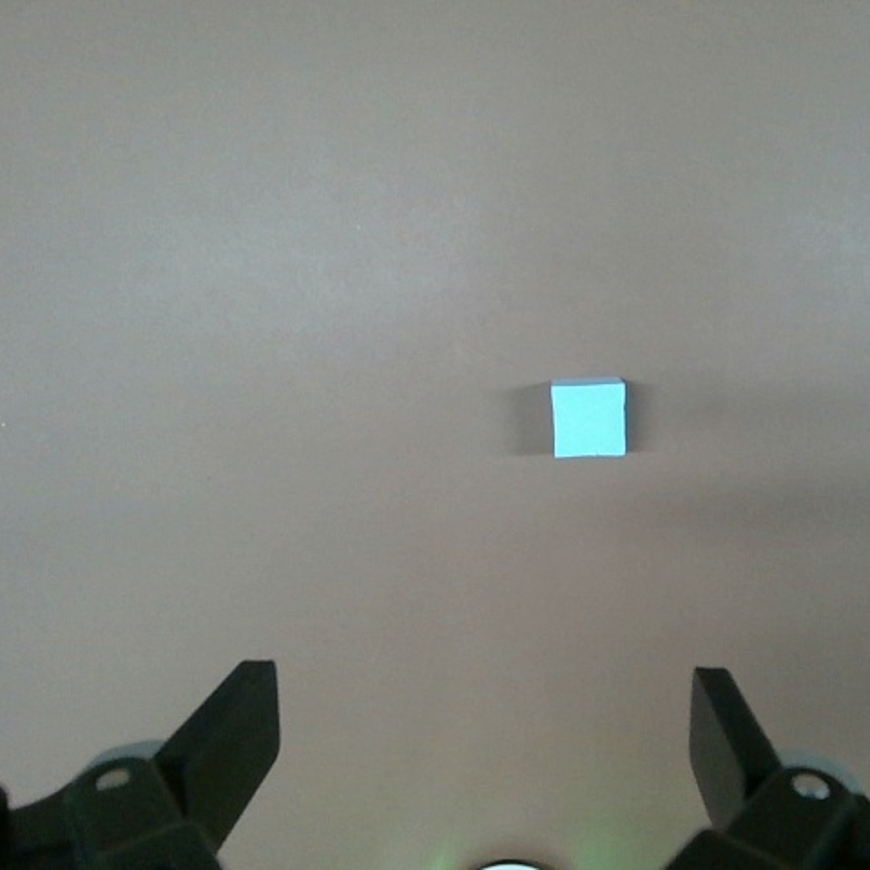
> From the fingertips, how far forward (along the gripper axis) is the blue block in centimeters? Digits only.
42.8
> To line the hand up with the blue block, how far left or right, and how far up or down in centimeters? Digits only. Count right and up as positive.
[+5.7, +5.5]
